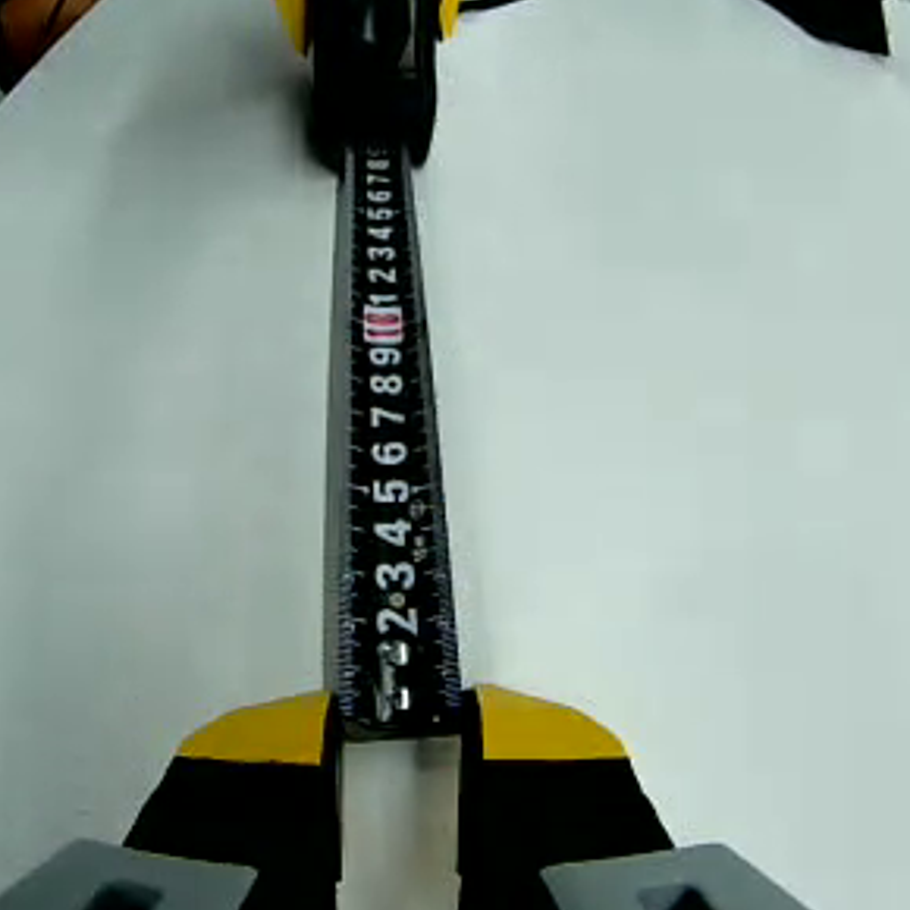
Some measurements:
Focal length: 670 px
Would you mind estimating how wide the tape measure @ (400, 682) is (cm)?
Probably around 2.3 centimeters.
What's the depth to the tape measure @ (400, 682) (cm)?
I'd estimate 11.9 centimeters.
